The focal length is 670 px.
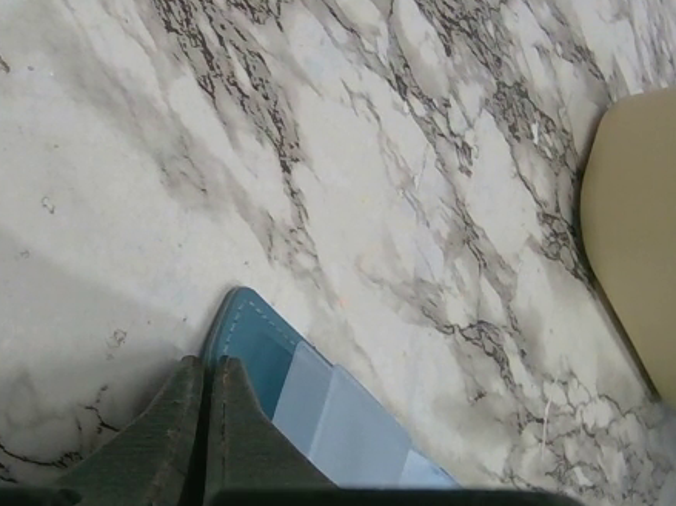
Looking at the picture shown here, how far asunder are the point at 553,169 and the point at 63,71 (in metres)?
0.23

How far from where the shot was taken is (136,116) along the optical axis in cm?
14.1

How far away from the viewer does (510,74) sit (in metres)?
0.28

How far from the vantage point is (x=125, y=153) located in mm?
139

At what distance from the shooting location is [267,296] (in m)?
0.17

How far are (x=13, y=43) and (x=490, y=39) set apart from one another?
189 mm

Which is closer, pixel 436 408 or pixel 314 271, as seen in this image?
pixel 314 271

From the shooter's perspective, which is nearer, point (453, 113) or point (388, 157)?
point (388, 157)

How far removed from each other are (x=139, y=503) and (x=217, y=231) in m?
0.10

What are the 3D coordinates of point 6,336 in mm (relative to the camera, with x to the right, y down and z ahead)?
(-62, 15, 117)

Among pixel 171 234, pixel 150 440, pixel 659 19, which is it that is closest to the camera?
pixel 150 440

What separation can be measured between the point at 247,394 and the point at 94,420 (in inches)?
1.49

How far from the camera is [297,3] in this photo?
183 mm

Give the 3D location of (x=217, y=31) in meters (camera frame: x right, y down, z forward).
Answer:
(-0.029, -0.053, 0.160)

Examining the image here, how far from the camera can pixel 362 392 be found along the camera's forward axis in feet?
0.64

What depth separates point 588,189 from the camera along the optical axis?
1.023 ft

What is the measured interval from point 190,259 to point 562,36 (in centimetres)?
23.1

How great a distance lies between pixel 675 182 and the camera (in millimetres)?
286

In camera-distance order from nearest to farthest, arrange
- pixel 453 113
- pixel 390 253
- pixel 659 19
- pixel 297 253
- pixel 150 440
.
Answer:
pixel 150 440, pixel 297 253, pixel 390 253, pixel 453 113, pixel 659 19

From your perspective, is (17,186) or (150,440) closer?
(150,440)

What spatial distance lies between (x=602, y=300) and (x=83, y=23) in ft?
0.92

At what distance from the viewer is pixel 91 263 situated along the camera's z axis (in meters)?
0.13

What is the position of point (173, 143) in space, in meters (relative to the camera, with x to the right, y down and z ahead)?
(-0.038, -0.025, 0.149)
